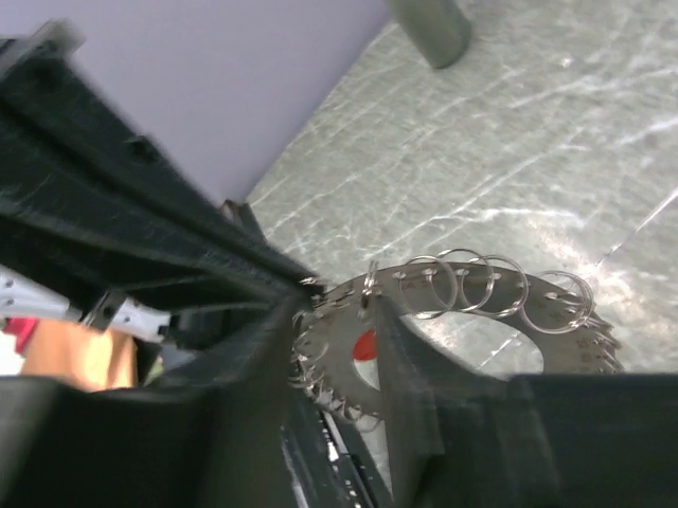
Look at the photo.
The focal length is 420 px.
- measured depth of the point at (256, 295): 15.6 cm
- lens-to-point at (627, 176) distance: 36.6 cm
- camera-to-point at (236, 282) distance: 15.1 cm
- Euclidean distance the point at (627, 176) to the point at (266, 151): 56.9 cm
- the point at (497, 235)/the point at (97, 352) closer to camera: the point at (497, 235)
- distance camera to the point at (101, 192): 13.3 cm
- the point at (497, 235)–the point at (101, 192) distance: 37.6 cm
